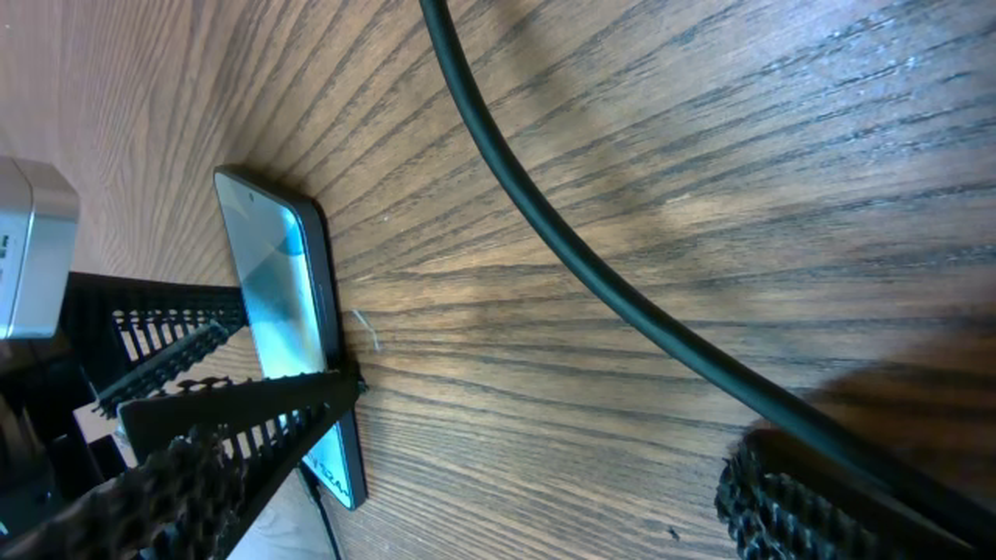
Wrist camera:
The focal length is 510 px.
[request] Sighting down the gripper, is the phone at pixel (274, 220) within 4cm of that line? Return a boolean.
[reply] false
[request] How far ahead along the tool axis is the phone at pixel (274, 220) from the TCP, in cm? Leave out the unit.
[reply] 10.3
